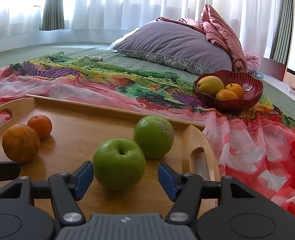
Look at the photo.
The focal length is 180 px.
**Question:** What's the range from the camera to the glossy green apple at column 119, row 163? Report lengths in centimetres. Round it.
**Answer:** 17 cm.

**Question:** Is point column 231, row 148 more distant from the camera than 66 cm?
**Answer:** No.

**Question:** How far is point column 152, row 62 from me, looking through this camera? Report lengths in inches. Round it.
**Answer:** 36 in.

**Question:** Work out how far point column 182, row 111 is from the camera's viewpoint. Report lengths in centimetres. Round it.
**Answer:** 41 cm.

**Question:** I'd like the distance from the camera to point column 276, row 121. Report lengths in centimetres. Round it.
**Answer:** 41 cm.

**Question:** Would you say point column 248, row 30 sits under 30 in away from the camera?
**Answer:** No.

